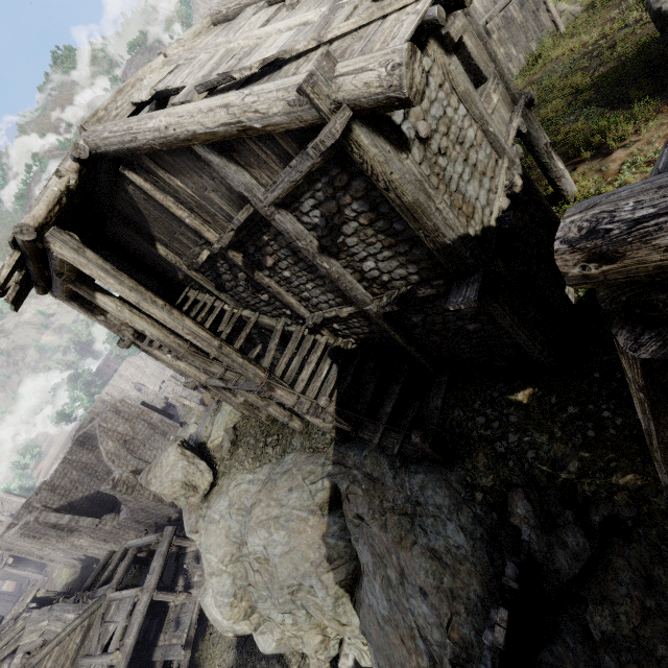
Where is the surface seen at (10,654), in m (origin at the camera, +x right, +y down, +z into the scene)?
(-20.84, 20.71, 21.55)

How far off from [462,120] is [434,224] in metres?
2.34

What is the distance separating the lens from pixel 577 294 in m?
7.07

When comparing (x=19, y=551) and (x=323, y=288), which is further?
(x=19, y=551)

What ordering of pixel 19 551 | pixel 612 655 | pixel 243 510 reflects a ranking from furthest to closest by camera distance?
pixel 19 551 > pixel 243 510 > pixel 612 655

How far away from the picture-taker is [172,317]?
7145 millimetres

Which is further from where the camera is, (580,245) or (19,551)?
(19,551)

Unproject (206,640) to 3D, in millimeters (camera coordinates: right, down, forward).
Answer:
(-6490, 15549, 16953)

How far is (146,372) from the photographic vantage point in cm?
5728

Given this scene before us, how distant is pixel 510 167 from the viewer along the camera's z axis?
615 centimetres

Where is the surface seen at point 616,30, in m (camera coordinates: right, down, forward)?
(9.84, -10.57, 11.64)

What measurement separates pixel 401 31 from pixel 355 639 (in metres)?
12.9

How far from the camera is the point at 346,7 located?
5129mm

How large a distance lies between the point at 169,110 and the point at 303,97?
9.02ft

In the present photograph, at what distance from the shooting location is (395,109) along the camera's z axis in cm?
367

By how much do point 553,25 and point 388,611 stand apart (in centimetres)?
2189

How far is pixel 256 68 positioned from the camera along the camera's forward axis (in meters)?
4.77

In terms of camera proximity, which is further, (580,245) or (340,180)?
(340,180)

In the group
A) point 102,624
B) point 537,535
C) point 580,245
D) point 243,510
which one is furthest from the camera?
point 102,624

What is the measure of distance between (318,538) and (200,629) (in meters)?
14.6

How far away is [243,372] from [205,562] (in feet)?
29.8

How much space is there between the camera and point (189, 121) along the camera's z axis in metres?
5.10

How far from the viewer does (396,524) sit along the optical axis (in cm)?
717
